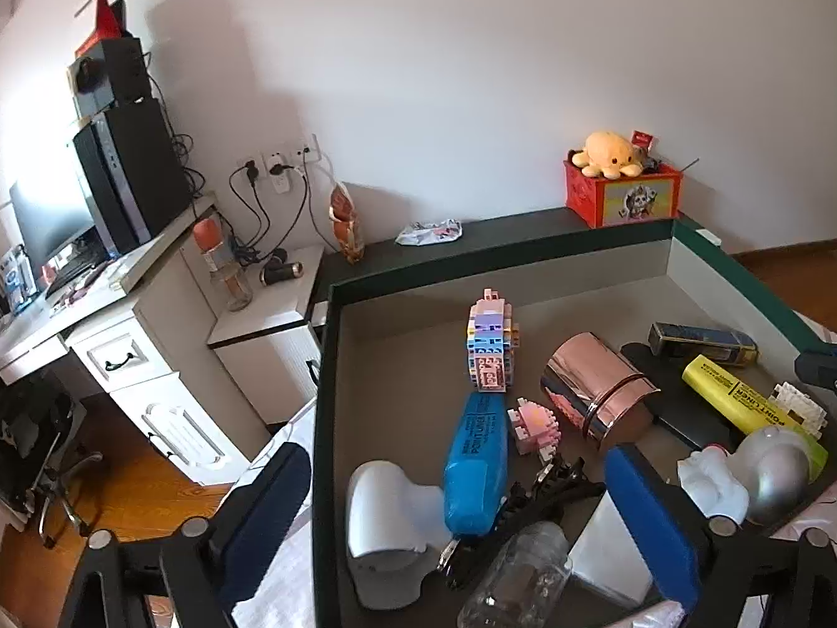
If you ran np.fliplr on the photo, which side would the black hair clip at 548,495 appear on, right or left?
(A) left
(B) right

(A) left

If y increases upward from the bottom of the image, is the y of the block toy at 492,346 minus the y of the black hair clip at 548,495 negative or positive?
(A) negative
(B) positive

(B) positive

